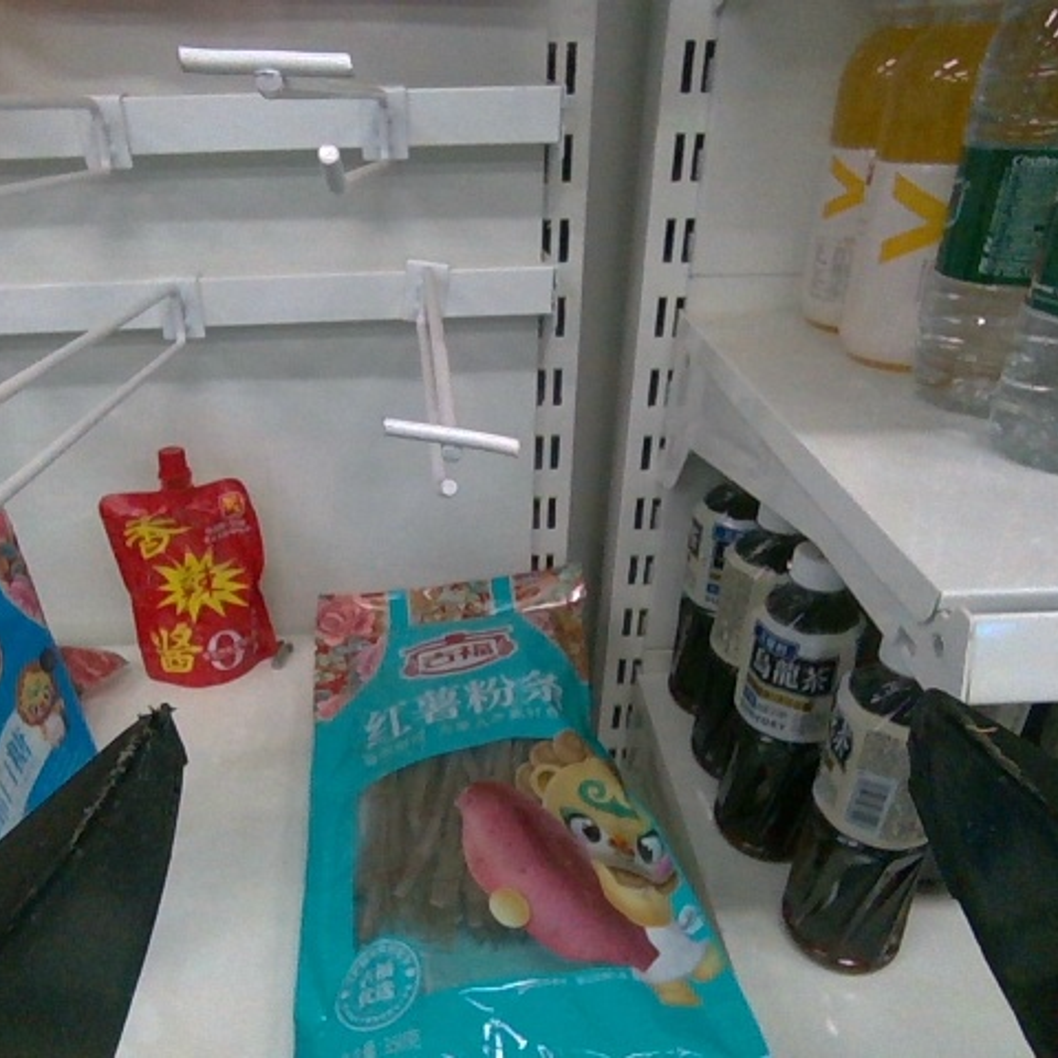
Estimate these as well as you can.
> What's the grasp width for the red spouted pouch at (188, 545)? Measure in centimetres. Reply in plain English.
The red spouted pouch at (188, 545) is approximately 9.4 centimetres in width.
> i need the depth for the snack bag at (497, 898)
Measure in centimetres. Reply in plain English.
The snack bag at (497, 898) appears at a camera distance of 41.6 centimetres.
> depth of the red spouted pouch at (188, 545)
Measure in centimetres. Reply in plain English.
Looking through the camera, the red spouted pouch at (188, 545) is about 58.8 centimetres away.
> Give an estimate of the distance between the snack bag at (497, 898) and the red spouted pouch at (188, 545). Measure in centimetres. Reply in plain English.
The distance separating the snack bag at (497, 898) and the red spouted pouch at (188, 545) is roughly 31.0 centimetres.
